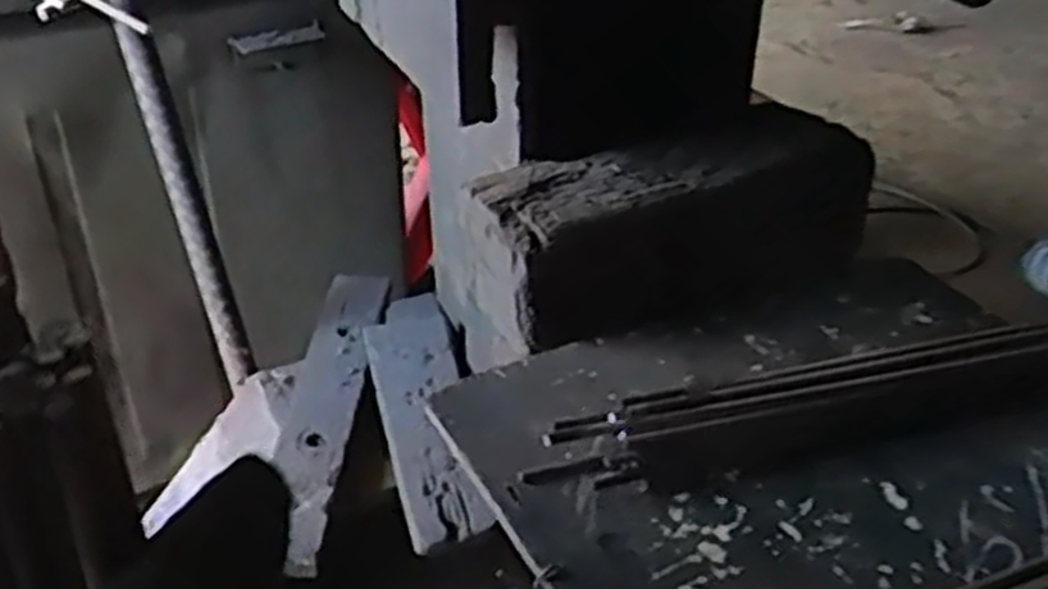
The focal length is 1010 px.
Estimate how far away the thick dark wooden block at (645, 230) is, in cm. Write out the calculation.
Endpoints: (467, 275), (873, 171)
Physical span ≈ 23.9 cm
Apparent span = √((873 − 467)² + (275 − 171)²) = 419 px
Depth = focal length × physical span / apparent span = 1010 × 23.9 / 419 = 57.6 cm
